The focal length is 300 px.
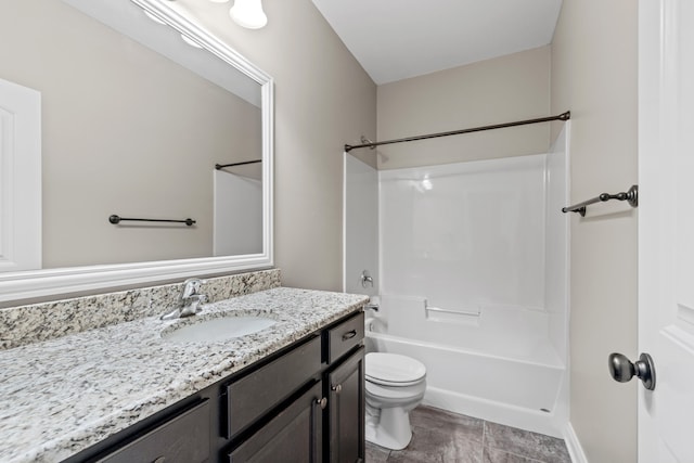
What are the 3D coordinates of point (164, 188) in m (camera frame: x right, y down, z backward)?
(-0.66, -0.16, -1.07)

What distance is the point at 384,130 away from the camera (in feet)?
9.69

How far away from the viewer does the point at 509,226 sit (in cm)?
247

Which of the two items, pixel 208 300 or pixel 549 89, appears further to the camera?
pixel 549 89

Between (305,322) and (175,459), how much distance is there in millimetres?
434

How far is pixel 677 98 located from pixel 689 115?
0.05 meters

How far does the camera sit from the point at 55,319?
2.51ft

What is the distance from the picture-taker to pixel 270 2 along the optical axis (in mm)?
1536

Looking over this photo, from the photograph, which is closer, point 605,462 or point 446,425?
point 605,462

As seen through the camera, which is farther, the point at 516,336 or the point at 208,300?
the point at 516,336

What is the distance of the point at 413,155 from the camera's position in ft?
9.30

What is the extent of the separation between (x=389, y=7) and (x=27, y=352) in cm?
234

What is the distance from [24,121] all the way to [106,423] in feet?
2.61

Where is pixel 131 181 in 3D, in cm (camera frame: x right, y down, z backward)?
(-71, -16, -97)

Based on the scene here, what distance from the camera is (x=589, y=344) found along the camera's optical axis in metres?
1.37

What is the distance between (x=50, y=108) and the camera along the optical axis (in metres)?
0.79

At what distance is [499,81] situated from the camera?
8.18ft

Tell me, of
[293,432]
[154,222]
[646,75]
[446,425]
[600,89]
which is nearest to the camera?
[646,75]

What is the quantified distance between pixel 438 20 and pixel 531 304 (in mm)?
2228

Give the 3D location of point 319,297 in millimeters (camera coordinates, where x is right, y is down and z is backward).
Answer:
(-118, 282, -1258)

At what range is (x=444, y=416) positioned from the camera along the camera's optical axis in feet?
6.30

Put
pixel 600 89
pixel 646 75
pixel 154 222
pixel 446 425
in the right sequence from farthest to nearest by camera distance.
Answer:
1. pixel 446 425
2. pixel 600 89
3. pixel 154 222
4. pixel 646 75

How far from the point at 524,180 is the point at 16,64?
2.83 m
